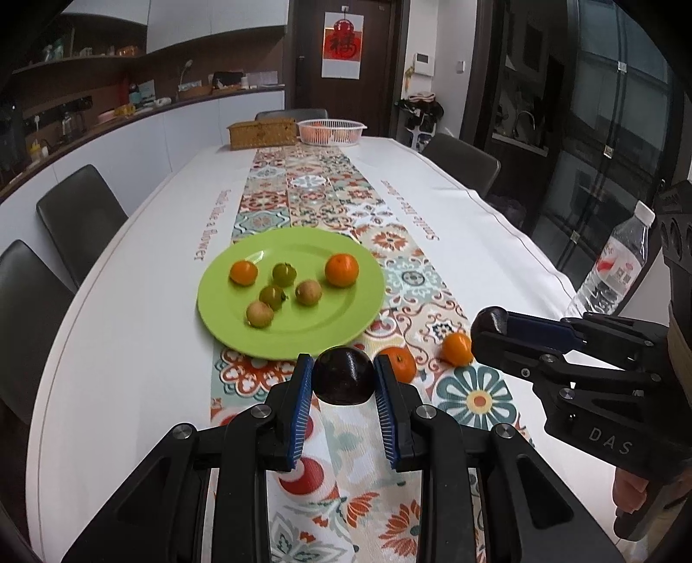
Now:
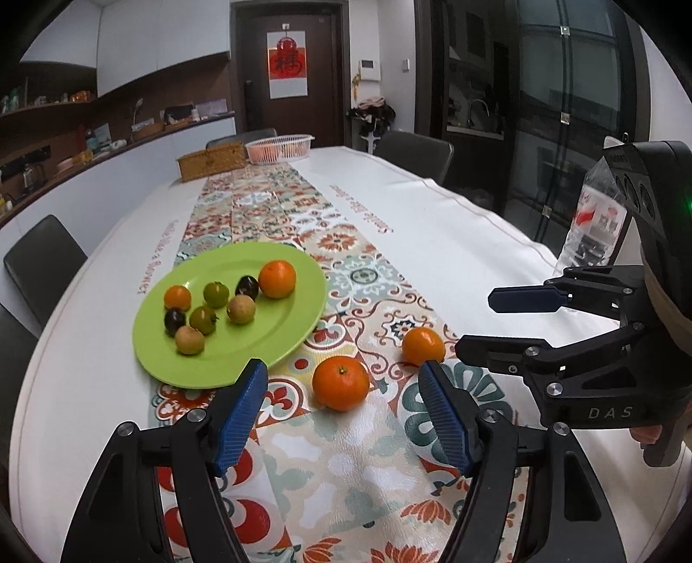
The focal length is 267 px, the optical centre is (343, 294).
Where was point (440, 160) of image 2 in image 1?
[486, 174]
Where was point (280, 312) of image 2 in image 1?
[342, 300]
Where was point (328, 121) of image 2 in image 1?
[374, 106]
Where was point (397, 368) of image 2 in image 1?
[434, 362]
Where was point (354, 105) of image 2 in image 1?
[403, 96]
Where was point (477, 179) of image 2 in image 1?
[513, 189]
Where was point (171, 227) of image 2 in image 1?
[224, 196]
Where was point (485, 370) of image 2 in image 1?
[500, 374]
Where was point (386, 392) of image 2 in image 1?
[424, 380]
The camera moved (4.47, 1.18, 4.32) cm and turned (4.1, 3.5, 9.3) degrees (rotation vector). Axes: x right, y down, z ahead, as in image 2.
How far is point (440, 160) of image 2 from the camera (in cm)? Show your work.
Same point in image 1: (486, 174)
Lens distortion: too large to triangulate
Estimated depth ≈ 60.5 cm
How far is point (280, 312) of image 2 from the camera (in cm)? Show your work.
Same point in image 1: (342, 300)
Lens distortion: small
With the camera's turn undone = (342, 300) rotated by (-4.1, -3.5, -9.3) degrees = (328, 321)
Disparity in x = 328 − 280 = 48 px
Pixels from centre = 328 − 343 = -15 px
Depth = (focal length × move right − pixels from centre × move ahead) / disparity = (267 × 4.47 − (-15) × 4.32) / 48 = (1193.49 − (-64.8)) / 48 = 1258.29 / 48 = 26.2 cm
